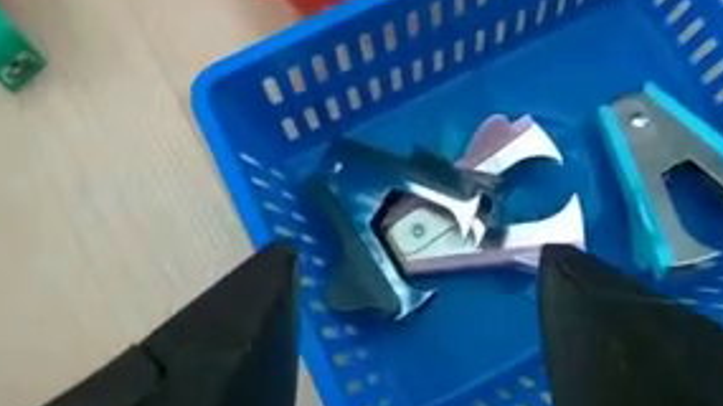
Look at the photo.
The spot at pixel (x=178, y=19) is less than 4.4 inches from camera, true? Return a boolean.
false
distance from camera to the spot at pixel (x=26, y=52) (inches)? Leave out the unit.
10.1
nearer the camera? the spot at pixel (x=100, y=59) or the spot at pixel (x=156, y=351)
spot at pixel (x=156, y=351)
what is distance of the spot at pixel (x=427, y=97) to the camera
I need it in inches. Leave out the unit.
10.2
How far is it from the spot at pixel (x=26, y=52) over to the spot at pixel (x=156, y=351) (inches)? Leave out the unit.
8.4
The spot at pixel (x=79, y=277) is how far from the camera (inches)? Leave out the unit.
9.9
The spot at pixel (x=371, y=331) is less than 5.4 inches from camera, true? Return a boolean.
false
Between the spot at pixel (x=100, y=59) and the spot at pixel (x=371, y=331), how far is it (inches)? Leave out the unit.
4.9
